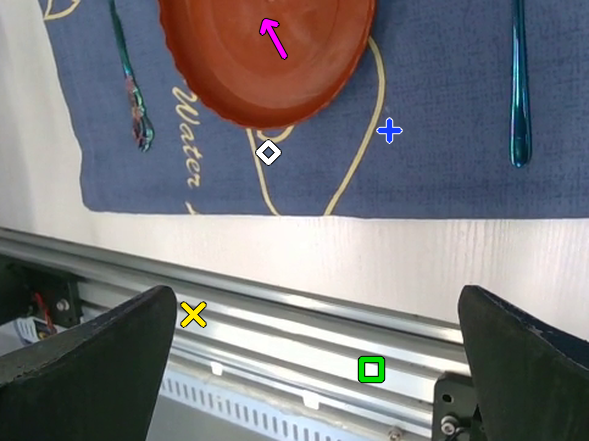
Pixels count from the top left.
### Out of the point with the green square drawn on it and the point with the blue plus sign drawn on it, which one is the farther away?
The point with the green square drawn on it lies farther out.

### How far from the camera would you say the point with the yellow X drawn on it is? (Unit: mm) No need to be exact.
Somewhere near 462 mm.

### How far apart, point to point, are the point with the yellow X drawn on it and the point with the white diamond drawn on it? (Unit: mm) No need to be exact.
I'd say 189 mm.

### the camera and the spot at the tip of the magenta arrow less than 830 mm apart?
yes

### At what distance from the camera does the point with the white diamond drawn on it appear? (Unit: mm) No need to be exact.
Somewhere near 363 mm.

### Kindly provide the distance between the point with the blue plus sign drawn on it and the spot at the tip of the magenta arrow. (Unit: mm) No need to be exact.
Approximately 117 mm.

